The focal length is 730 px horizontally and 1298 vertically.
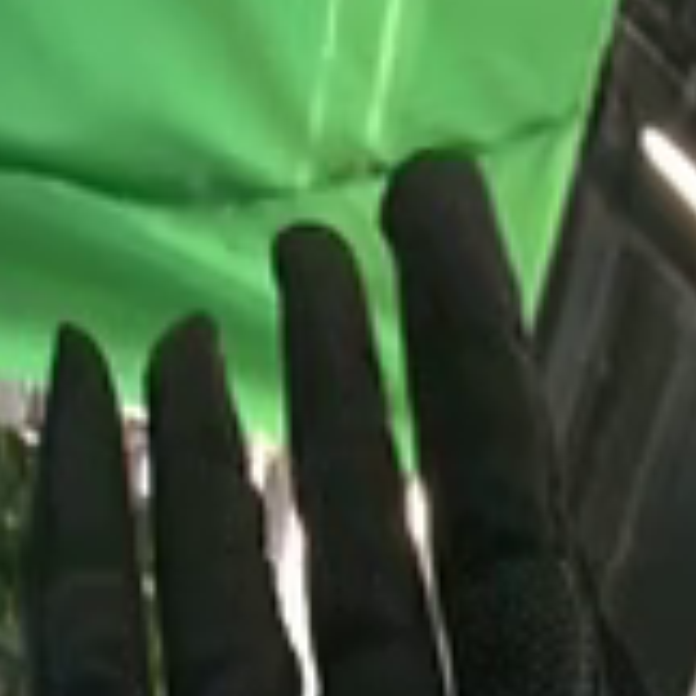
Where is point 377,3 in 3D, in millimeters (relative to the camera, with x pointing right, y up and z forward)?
(54, 367, 1424)

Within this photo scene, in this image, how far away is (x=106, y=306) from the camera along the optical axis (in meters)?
1.508

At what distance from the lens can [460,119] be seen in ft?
4.930

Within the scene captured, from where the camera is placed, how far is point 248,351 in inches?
62.25

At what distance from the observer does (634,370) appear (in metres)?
2.730

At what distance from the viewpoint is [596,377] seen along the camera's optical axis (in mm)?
2922

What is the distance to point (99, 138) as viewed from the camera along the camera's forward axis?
4.772 ft

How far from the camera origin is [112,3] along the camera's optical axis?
4.549 feet

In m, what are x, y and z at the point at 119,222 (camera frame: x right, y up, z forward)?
(-0.468, 0.142, 1.493)

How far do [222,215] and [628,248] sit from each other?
1.882 meters

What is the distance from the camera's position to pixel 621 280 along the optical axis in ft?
9.381

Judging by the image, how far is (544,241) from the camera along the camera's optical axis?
160.1 cm

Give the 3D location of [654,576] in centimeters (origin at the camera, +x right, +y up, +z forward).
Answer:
(106.0, -44.9, 250.8)
